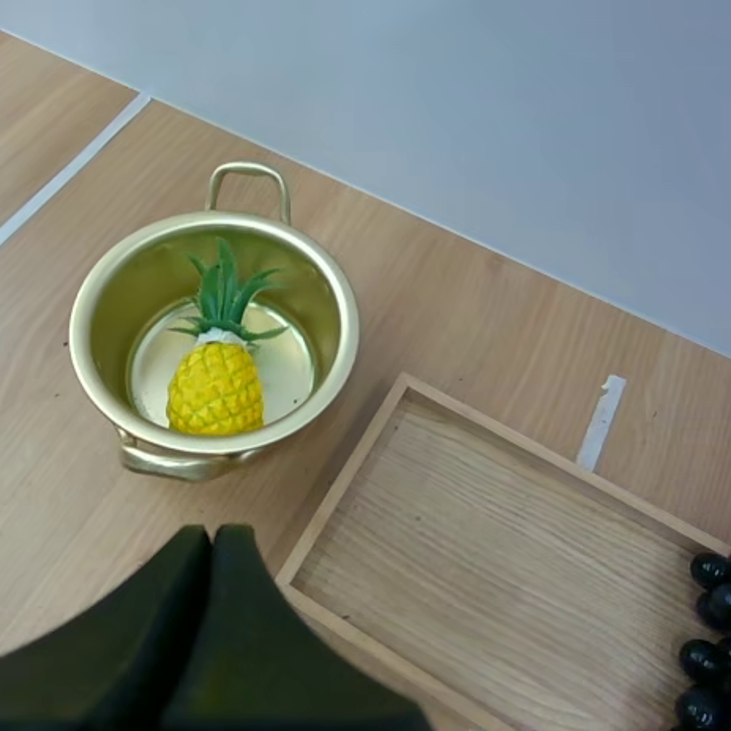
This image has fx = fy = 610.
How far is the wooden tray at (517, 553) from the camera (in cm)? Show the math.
Actual size ~ 15.7 cm
Edges: (445, 704), (573, 464)
Size in the image = sqrt((573 - 445)**2 + (704 - 464)**2) = 272 px
Depth = focal length * actual size / size in the image = 610 * 15.7 / 272 = 35.2 cm
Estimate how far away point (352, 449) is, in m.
0.394
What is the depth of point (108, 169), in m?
0.502
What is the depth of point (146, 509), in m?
0.372
